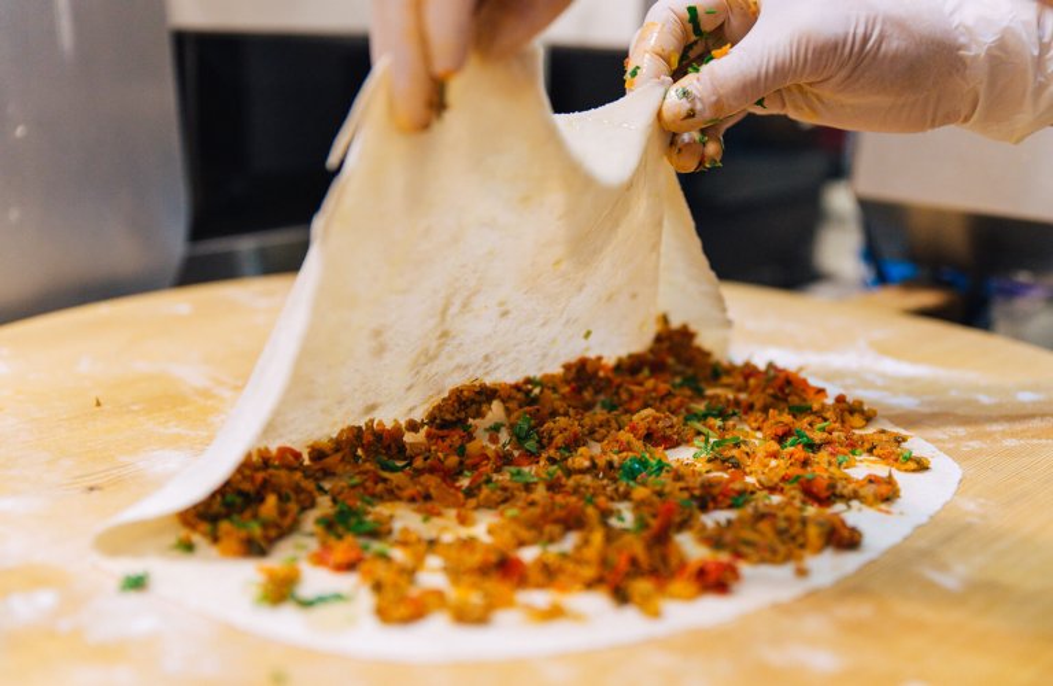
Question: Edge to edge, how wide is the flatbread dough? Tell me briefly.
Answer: The flatbread dough: about 29.0 centimetres.

